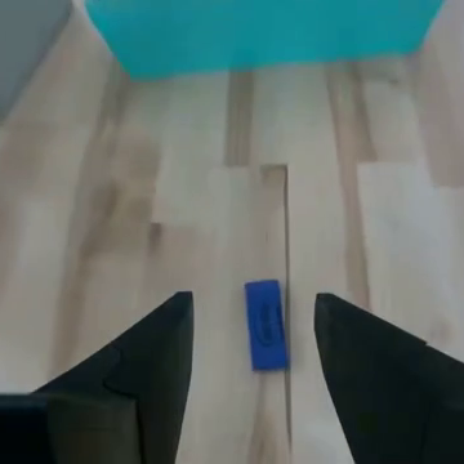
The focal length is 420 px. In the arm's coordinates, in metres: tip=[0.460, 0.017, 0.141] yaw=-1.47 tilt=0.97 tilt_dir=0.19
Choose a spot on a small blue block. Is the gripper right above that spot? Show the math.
Small blue block: pixel (266, 320)
Going straight down, the gripper lands at: (266, 407)
Gap right in the image ≈ 0.002 m
Gap up in the image ≈ 0.042 m
Image right, in the arm's axes = (cos(yaw), sin(yaw)) = (cos(-1.47), sin(-1.47)) = (0.101, -0.995)
Image up, in the arm's axes = (-sin(yaw), cos(yaw)) = (0.995, 0.101)
Move = gap right × image right + gap up × image up = 0.002 × (0.101, -0.995) + 0.042 × (0.995, 0.101) = (0.042, 0.002) m
Goal = tip + move = (0.460, 0.017) + (0.042, 0.002) = (0.502, 0.019) m
Length of the move = √(0.042² + 0.002²) = 0.042 m
Lined up (within 0.02 m)? 0.042 ≥ 0.02, so no
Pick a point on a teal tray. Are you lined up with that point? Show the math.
Teal tray: pixel (170, 38)
Going straight down, the gripper lands at: (266, 407)
Gap right in the image ≈ -0.053 m
Gap up in the image ≈ 0.252 m
Image right, in the arm's axes = (cos(yaw), sin(yaw)) = (cos(-1.47), sin(-1.47)) = (0.101, -0.995)
Image up, in the arm's axes = (-sin(yaw), cos(yaw)) = (0.995, 0.101)
Move = gap right × image right + gap up × image up = -0.053 × (0.101, -0.995) + 0.252 × (0.995, 0.101) = (0.245, 0.078) m
Goal = tip + move = (0.460, 0.017) + (0.245, 0.078) = (0.705, 0.095) m
Length of the move = √(0.245² + 0.078²) = 0.257 m
Lined up (within 0.02 m)? 0.257 ≥ 0.02, so no
